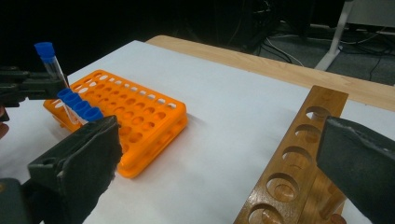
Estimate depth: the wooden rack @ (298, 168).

about 159 millimetres

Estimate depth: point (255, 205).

about 144 millimetres

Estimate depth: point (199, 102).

about 370 millimetres

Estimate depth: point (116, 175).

about 280 millimetres

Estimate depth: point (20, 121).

about 405 millimetres

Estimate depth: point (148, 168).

about 281 millimetres

